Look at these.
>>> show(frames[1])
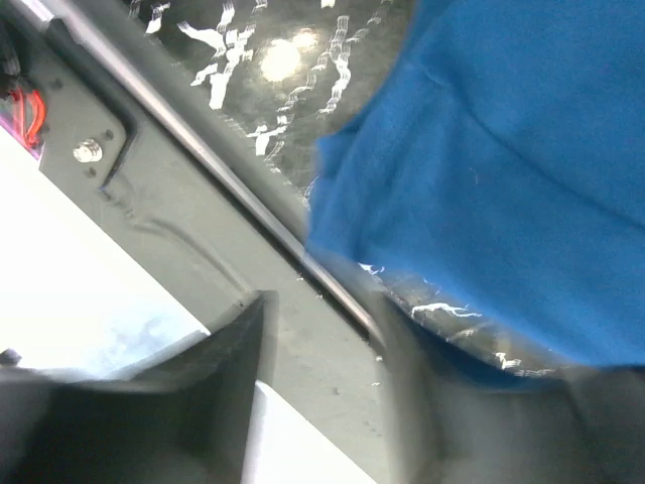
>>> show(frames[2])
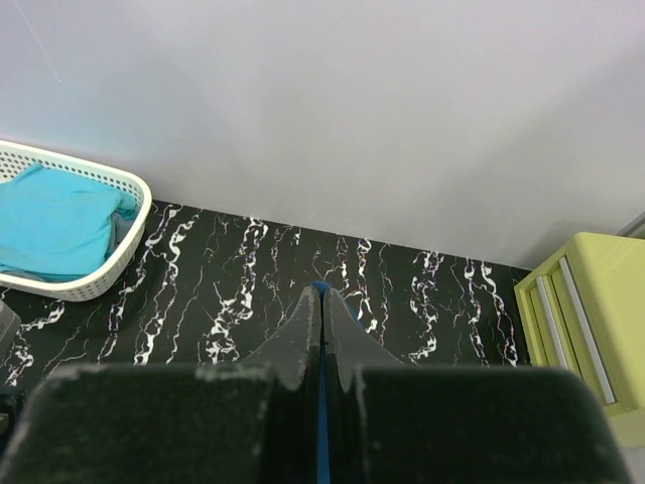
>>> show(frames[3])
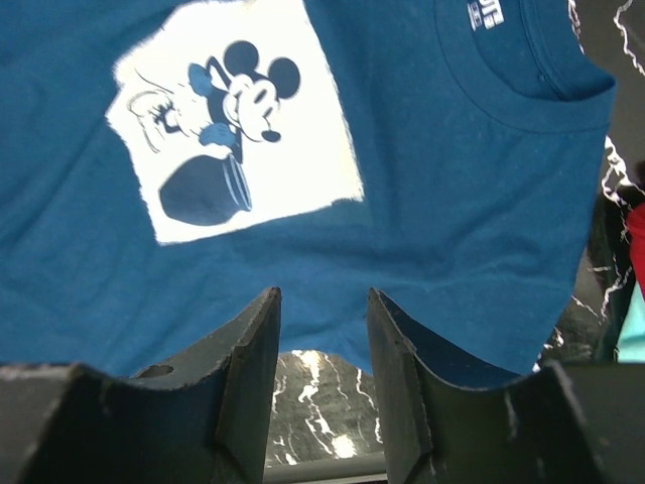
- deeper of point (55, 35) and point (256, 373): Point (55, 35)
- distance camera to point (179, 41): 12 inches
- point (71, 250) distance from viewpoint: 14 inches
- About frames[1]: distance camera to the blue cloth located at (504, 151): 6 inches
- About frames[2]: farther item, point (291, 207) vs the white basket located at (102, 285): Point (291, 207)
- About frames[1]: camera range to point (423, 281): 9 inches
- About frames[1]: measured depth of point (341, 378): 12 inches
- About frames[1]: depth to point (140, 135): 10 inches
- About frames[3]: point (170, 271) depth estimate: 14 inches
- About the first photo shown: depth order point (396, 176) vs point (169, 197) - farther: Point (169, 197)
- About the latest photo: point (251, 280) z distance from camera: 13 inches
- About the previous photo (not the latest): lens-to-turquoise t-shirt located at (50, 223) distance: 24 inches
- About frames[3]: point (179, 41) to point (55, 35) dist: 4 inches
